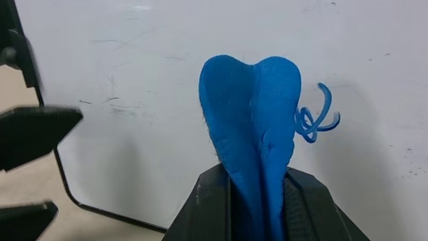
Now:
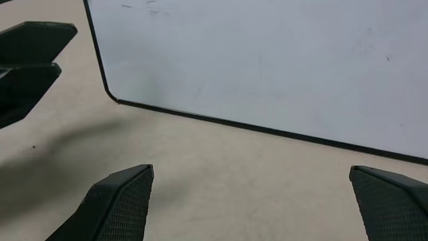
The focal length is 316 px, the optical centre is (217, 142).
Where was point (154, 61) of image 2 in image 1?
[121, 165]
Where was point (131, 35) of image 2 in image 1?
[92, 135]
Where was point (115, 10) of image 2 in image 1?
[72, 106]
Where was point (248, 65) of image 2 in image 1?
hidden
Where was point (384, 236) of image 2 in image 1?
on the gripper
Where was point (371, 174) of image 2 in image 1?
on the gripper
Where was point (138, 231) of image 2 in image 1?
on the gripper
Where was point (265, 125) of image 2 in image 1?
out of view
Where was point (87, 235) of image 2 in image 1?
on the gripper
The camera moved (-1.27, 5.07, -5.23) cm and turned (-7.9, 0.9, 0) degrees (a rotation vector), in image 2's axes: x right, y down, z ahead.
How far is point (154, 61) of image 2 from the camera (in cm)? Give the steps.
Same point in image 1: (121, 165)
Lens distortion: small
Without the rotation = (121, 165) rotated by (7.9, -0.9, 0) degrees = (116, 121)
Parallax in y = 121 − 61 = 60 px
Pixels from centre = 121 − 142 = -21 px
Depth = (focal length × move down − pixels from centre × move ahead) ÷ parallax = (316 × 5.07 − (-21) × (-5.23)) ÷ 60 = (1602.12 − 109.83) ÷ 60 = 1492.29 ÷ 60 = 24.9 cm
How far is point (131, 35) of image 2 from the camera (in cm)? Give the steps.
Same point in image 1: (92, 135)
Lens distortion: small
Without the rotation = (92, 135) rotated by (7.9, -0.9, 0) degrees = (85, 91)
Parallax in y = 91 − 35 = 56 px
Pixels from centre = 91 − 142 = -51 px
Depth = (focal length × move down − pixels from centre × move ahead) ÷ parallax = (316 × 5.07 − (-51) × (-5.23)) ÷ 56 = (1602.12 − 266.73) ÷ 56 = 1335.39 ÷ 56 = 23.8 cm
